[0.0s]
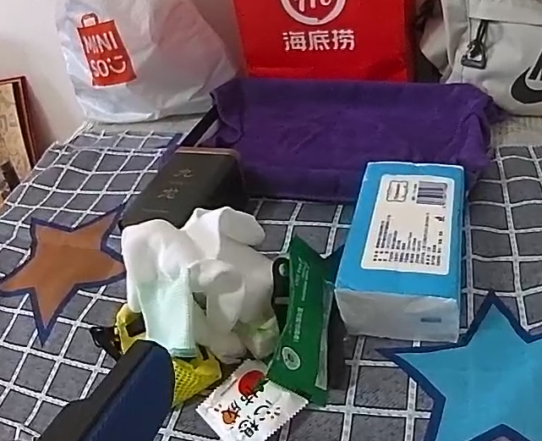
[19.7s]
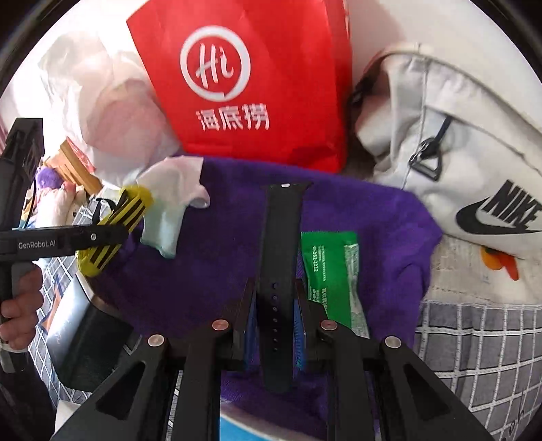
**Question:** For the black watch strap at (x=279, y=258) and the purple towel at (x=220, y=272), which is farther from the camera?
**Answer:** The purple towel.

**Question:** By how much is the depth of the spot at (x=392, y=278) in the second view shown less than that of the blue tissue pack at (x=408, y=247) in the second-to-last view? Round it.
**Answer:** 24 cm.

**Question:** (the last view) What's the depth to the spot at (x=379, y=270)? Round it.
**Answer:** Approximately 16 cm.

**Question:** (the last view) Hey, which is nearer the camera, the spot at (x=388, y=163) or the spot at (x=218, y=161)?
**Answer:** The spot at (x=388, y=163).

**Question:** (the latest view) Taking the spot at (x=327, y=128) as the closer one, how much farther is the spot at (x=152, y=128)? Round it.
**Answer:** Approximately 8 cm.

